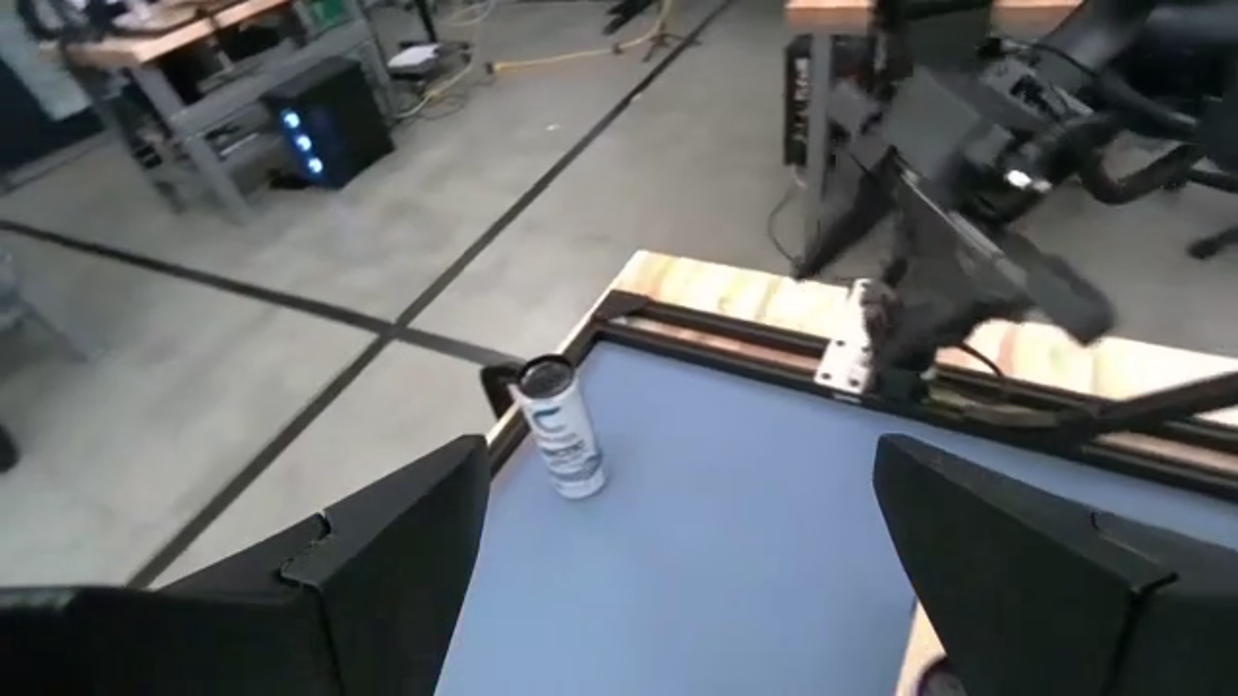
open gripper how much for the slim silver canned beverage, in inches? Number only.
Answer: 2.1
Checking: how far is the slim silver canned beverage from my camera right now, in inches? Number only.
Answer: 21.7
